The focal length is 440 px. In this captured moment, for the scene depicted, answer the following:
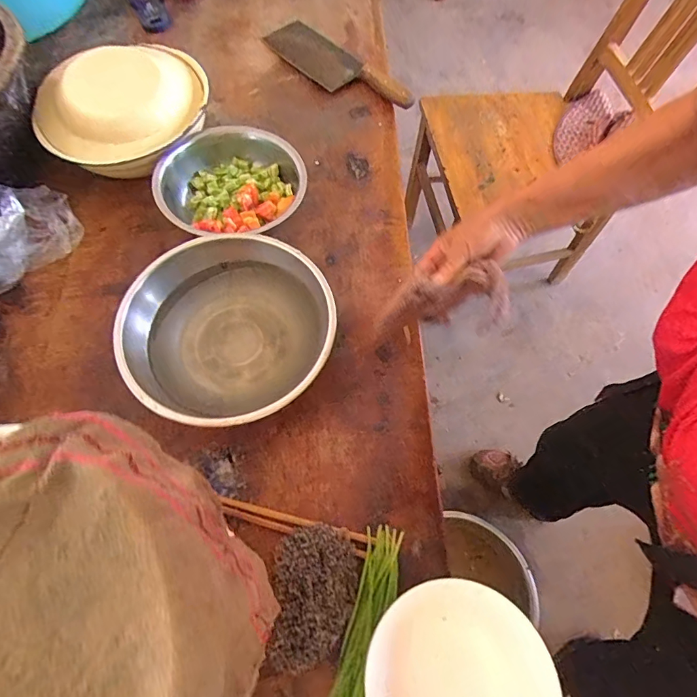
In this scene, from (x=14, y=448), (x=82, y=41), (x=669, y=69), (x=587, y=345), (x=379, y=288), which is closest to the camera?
(x=14, y=448)

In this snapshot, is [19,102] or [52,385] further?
[19,102]

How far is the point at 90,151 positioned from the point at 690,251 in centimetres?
141.7

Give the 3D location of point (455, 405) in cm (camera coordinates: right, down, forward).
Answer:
(28.3, 15.0, 115.8)

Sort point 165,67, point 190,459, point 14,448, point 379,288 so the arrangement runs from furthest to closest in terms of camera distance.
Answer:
1. point 165,67
2. point 379,288
3. point 190,459
4. point 14,448

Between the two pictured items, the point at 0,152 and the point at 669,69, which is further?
the point at 669,69

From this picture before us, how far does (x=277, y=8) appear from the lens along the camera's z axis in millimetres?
771

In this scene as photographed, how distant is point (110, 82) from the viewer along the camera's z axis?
685mm

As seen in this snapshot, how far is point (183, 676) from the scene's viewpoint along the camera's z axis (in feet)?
0.68

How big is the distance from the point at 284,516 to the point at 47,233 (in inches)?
20.45

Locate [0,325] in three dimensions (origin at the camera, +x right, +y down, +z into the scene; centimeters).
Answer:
(-44.9, -3.0, 56.8)

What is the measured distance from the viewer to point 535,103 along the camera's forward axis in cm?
102.8

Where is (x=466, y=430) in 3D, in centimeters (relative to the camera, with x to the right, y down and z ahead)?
(30.4, 21.1, 112.7)

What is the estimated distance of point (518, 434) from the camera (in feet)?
3.65

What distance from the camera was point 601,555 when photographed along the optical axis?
1.01 meters

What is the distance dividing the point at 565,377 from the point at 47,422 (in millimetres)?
1202

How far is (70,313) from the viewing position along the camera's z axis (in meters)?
0.58

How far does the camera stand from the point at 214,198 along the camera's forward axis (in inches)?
24.18

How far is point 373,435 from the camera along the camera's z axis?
51.7 centimetres

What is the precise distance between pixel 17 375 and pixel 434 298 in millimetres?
502

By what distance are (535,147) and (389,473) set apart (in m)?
0.84

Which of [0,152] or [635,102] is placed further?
[635,102]

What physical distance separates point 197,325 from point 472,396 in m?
0.82
